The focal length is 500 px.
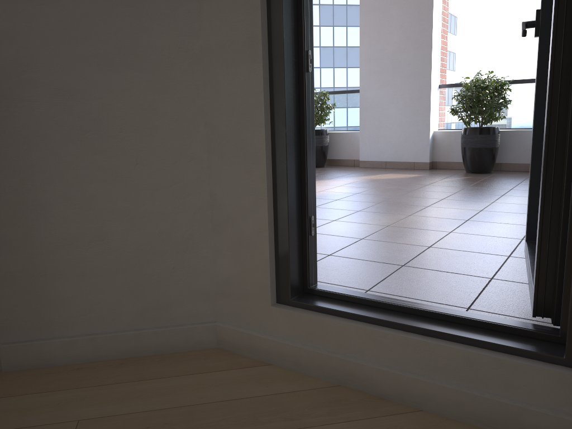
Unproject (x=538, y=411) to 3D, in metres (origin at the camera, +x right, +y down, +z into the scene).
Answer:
(0.61, 0.48, 1.20)

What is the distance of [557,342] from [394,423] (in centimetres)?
47

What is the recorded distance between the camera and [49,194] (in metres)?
1.59

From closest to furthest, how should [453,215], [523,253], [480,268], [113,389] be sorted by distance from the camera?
[113,389] < [480,268] < [523,253] < [453,215]

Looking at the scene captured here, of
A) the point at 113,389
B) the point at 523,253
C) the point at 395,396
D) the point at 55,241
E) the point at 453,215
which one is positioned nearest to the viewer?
the point at 395,396

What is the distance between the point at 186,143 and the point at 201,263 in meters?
0.42

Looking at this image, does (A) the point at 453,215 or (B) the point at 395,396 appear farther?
(A) the point at 453,215

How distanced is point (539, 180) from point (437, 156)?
15.8ft

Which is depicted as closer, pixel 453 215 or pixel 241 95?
pixel 241 95

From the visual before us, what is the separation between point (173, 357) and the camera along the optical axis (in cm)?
172

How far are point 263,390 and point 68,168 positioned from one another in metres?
0.93

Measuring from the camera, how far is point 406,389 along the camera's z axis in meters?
1.39

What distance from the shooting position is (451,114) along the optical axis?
605 centimetres

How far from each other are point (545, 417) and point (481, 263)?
1.24 m

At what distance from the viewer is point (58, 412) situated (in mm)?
1407

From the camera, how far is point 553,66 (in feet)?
4.07

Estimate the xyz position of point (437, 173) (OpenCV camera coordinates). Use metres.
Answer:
(1.86, -0.51, 6.10)

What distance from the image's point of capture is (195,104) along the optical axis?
5.35 ft

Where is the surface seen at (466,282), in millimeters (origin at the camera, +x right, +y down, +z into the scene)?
(764, 290, 2101)

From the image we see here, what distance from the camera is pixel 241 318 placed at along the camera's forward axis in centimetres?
171

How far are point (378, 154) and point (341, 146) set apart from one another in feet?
2.24

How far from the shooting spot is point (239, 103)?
1.56 m

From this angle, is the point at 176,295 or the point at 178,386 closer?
the point at 178,386
